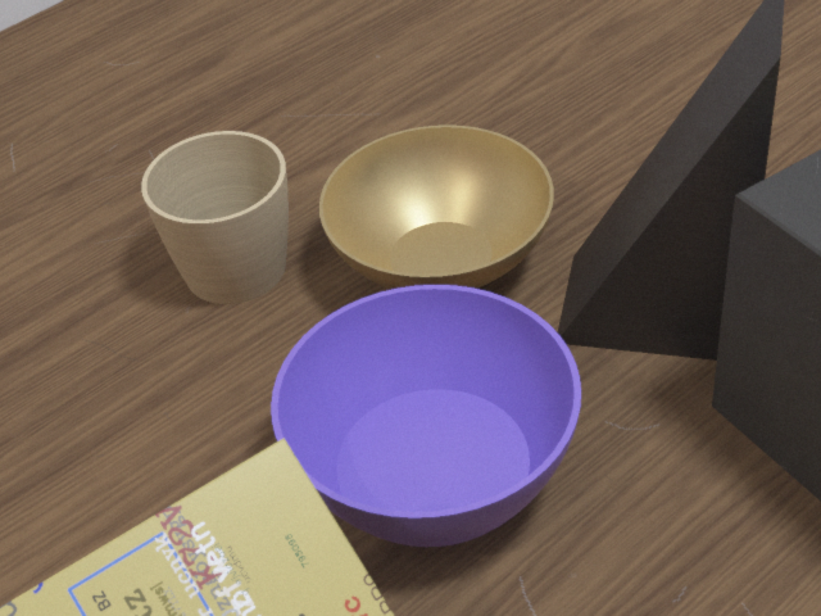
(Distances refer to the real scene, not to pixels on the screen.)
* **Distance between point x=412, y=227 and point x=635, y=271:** 10.6 centimetres
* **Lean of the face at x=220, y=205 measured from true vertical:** 10 degrees
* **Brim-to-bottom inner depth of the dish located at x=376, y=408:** 3.3 centimetres
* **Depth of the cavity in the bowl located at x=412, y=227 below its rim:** 2.8 centimetres
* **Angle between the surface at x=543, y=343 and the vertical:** 12 degrees
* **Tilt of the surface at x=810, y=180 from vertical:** 90 degrees
